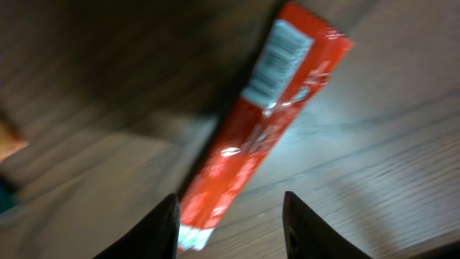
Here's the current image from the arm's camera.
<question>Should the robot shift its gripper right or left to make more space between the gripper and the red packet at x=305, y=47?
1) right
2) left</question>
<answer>2)</answer>
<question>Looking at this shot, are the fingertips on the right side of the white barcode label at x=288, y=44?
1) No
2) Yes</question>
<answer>1)</answer>
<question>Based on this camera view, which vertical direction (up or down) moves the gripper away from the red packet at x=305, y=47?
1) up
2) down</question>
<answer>2)</answer>
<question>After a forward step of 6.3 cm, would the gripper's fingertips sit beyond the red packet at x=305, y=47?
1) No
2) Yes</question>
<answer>2)</answer>
